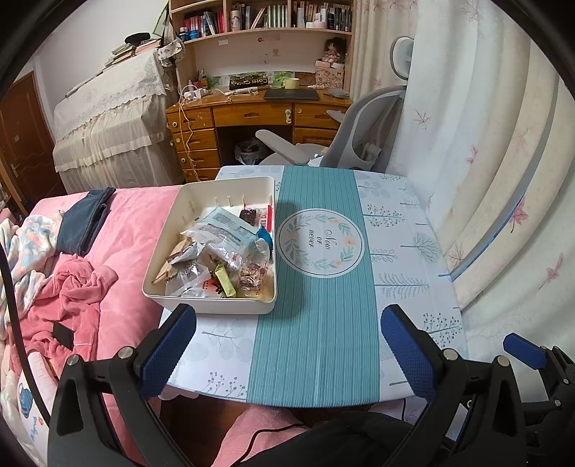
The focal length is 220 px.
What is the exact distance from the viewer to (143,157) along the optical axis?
4.134 feet

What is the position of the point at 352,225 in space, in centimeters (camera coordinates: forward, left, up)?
(54.1, -16.5, 4.6)

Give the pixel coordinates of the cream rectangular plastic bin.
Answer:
(201, 295)

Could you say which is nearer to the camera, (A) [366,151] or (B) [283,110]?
(A) [366,151]

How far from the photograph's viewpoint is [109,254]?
64.8cm

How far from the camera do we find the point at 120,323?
48.9 cm

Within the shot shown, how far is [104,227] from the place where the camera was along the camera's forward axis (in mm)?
723

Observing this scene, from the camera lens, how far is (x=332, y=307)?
0.410 metres

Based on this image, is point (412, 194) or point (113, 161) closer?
point (412, 194)

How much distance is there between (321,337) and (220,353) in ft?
0.607

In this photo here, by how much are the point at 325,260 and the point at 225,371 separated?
0.304 metres

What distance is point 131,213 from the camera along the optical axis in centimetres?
76.3

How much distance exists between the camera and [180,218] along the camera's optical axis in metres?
0.505

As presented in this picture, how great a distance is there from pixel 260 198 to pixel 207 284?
0.284m

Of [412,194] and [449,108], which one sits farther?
[412,194]

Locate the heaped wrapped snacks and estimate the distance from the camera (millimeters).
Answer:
(219, 252), 415 millimeters

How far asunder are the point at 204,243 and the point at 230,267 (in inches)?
2.97

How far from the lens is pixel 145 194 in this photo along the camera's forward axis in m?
0.835

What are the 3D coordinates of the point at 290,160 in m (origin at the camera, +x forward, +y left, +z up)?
(0.712, -0.015, 0.279)
